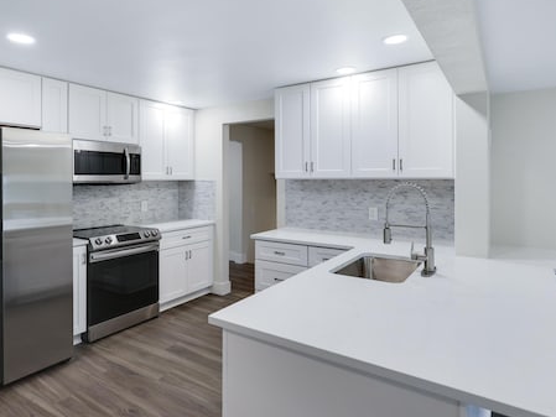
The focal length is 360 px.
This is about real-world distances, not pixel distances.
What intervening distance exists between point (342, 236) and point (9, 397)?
2859 millimetres

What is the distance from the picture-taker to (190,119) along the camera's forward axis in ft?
14.8

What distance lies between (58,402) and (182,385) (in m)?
0.81

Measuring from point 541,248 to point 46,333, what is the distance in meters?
3.99

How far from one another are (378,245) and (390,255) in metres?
0.48

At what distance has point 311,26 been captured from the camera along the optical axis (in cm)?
212

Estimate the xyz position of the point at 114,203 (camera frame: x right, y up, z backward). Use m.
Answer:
(-1.86, 0.06, -3.90)

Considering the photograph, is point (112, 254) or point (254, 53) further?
point (112, 254)

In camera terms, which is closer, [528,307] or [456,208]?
[528,307]

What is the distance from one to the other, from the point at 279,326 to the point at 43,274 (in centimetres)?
221

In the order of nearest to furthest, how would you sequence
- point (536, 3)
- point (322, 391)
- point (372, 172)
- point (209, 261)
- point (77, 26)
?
1. point (322, 391)
2. point (536, 3)
3. point (77, 26)
4. point (372, 172)
5. point (209, 261)

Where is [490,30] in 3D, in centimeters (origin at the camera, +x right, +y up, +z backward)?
(108, 92, -188)

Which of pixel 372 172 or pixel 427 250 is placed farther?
pixel 372 172

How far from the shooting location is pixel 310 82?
339cm

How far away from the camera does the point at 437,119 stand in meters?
2.84

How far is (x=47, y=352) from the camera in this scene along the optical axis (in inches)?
105

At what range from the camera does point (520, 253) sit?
289 cm

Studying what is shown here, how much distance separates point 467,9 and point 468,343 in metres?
1.12

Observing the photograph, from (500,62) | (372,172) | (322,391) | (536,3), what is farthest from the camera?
(372,172)

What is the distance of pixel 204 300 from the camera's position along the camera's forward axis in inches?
173

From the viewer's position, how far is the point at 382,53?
8.67 ft

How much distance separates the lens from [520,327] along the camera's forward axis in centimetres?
141

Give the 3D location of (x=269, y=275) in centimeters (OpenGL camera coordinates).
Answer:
(-10, -62, -342)
